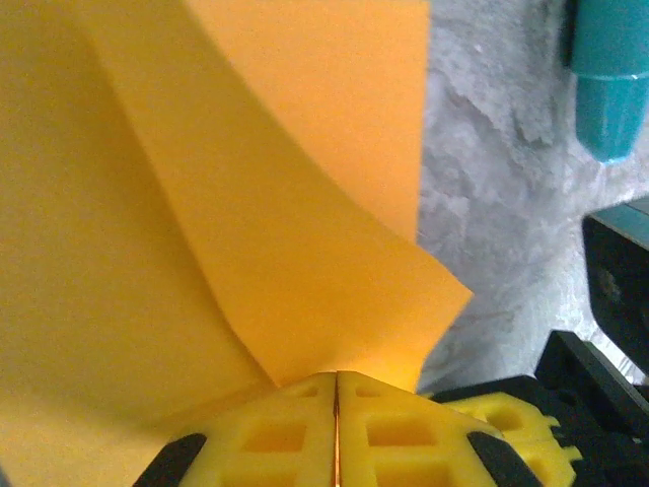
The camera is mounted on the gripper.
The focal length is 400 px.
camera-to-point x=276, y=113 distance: 7.6 cm
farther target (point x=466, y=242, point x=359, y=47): point x=466, y=242
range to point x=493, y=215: 14.7 cm
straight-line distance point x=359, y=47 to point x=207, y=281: 5.8 cm
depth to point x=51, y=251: 5.8 cm
